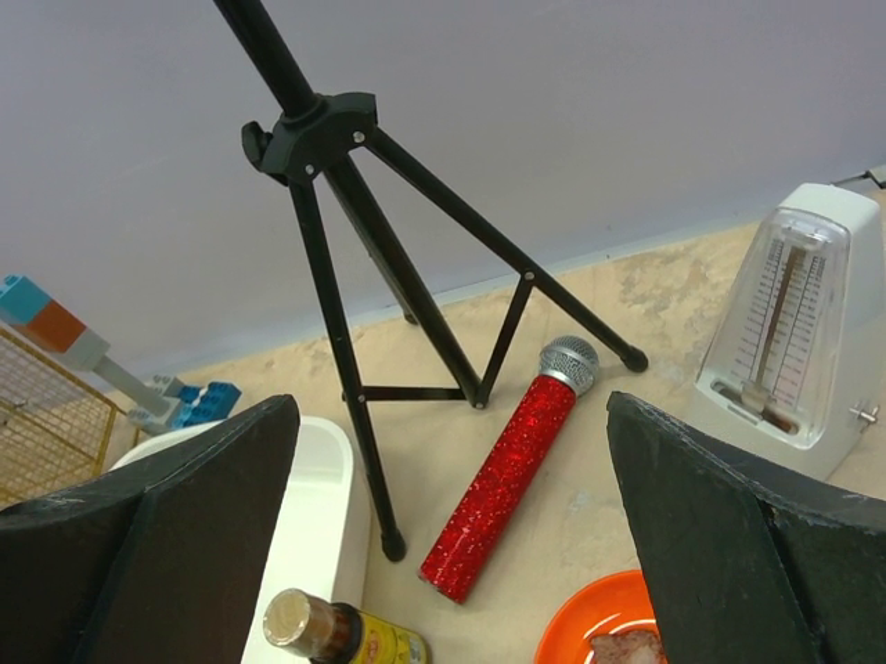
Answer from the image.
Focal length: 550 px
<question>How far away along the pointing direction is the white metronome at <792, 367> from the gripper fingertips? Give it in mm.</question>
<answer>approximately 103 millimetres</answer>
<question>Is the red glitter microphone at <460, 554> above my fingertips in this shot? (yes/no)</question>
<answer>no</answer>
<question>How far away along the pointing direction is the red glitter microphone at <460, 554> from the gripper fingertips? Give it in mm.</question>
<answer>approximately 49 millimetres</answer>
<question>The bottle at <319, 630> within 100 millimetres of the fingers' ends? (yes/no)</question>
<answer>no</answer>
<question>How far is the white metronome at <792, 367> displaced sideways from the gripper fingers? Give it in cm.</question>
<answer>right by 19.3 centimetres</answer>
